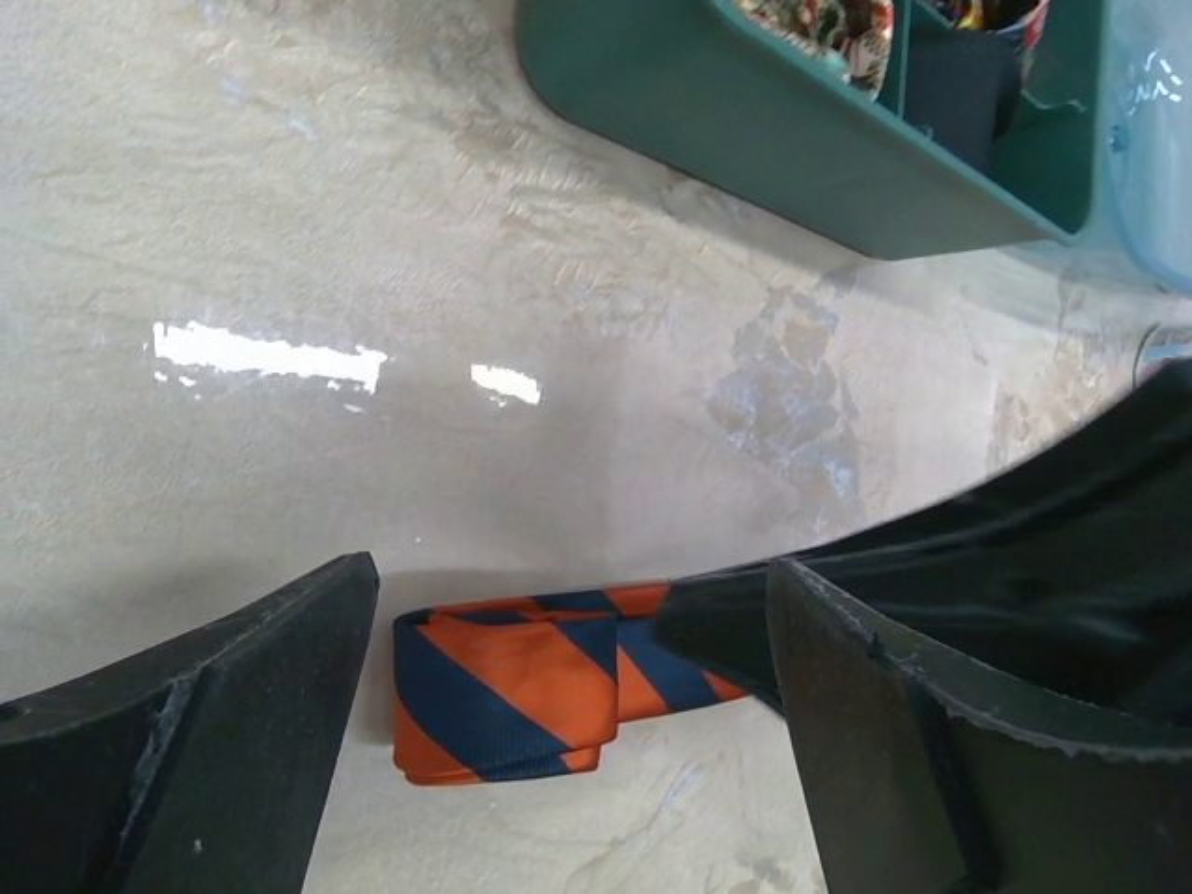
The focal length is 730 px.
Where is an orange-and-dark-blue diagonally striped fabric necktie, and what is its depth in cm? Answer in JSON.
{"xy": [514, 688], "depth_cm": 19.1}
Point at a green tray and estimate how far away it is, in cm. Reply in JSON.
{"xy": [684, 82], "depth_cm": 19.8}
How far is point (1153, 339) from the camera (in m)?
0.573
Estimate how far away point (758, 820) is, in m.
0.302
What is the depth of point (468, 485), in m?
0.219
